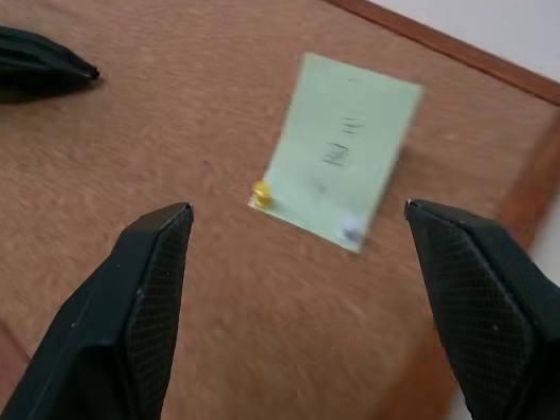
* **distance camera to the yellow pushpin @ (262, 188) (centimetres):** 18.4
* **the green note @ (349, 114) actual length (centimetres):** 7.3
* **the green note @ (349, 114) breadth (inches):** 2.0
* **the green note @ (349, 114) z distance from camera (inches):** 7.1
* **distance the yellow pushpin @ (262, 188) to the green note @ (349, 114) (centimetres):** 5.0
